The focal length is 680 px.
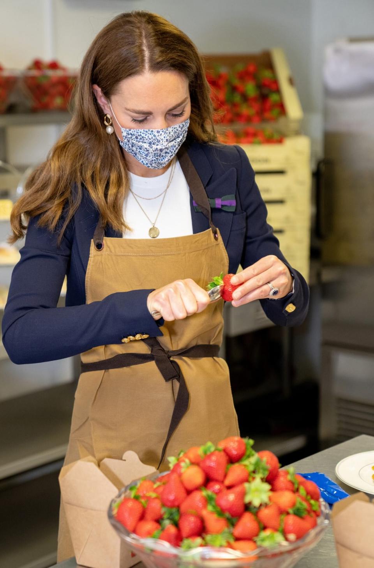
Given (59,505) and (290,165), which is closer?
(59,505)

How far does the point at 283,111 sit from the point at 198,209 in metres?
1.95

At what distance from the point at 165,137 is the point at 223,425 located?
62 cm

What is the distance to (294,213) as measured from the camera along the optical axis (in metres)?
3.12

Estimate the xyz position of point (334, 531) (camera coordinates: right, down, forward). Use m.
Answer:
(0.19, 0.32, 0.89)

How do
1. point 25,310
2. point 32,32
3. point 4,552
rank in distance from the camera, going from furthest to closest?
point 32,32 > point 4,552 > point 25,310

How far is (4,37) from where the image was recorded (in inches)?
111

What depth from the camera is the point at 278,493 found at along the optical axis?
86 centimetres

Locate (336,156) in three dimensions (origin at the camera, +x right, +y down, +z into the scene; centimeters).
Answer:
(67, -58, 306)

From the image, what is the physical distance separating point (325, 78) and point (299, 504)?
2.54m

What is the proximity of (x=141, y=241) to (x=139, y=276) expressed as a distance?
0.07 meters

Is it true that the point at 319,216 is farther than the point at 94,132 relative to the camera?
Yes

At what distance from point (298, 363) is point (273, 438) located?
0.61 m

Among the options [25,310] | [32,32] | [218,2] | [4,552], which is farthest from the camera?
[218,2]

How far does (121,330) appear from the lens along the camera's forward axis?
1231 millimetres

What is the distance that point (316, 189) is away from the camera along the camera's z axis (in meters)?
3.12

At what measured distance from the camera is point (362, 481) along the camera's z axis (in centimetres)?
127

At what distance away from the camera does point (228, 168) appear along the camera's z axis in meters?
1.54

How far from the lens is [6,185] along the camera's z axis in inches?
97.6

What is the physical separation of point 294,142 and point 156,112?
185 centimetres

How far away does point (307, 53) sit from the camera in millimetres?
3854

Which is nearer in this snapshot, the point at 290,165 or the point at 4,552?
the point at 4,552

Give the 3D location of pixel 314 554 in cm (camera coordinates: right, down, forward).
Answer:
(20, 42, 105)
